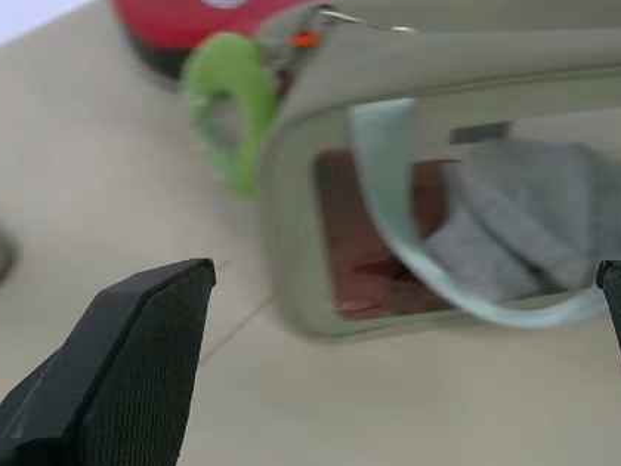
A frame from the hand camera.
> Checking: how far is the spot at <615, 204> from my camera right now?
11.7 in.
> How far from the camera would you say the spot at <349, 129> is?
8.8 in.
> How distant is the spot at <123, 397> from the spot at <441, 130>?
7.3 in.
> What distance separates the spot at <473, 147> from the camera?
11.7 in.
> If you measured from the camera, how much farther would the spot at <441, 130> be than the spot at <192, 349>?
5.4 in.
